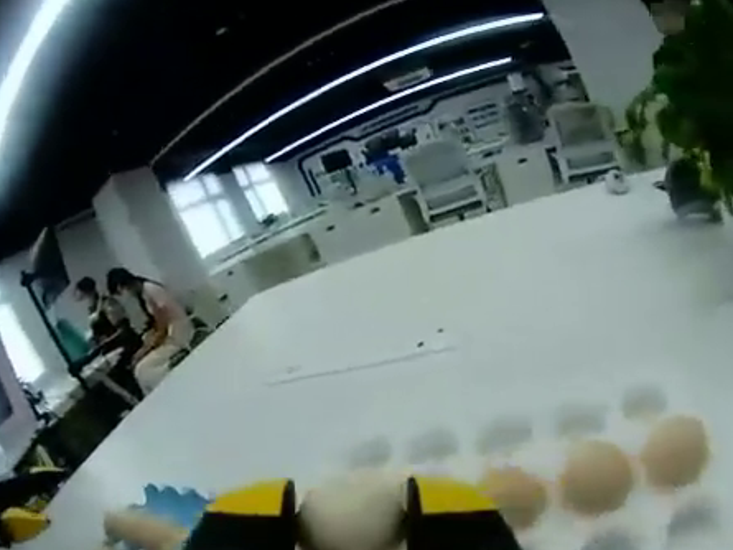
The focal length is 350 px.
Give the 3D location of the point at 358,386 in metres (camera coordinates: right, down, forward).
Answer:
(-0.009, 0.129, 0.388)

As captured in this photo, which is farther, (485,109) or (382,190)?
(485,109)

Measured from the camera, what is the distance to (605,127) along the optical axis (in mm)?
1914

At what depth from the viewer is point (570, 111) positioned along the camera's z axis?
78.91 inches

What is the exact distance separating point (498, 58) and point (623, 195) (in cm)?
590.1

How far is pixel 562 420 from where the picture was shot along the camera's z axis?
21.6 cm

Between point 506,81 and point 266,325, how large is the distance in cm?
654.6

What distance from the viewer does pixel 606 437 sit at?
0.179 metres

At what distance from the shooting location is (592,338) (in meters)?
0.285

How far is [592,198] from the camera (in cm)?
70.3

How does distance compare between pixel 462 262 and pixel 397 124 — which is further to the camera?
pixel 397 124

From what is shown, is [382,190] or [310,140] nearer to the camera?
[382,190]

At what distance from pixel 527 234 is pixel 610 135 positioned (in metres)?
2.103

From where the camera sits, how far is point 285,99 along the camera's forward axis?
4.460 metres

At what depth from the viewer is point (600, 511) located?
0.375 ft

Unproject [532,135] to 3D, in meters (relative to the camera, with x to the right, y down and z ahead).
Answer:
(1.460, -1.268, 2.642)

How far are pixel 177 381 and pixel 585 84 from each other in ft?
12.638

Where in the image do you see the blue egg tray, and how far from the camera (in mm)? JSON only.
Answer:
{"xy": [158, 503], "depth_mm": 265}

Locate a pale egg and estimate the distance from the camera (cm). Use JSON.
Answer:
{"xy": [351, 524], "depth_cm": 8.4}
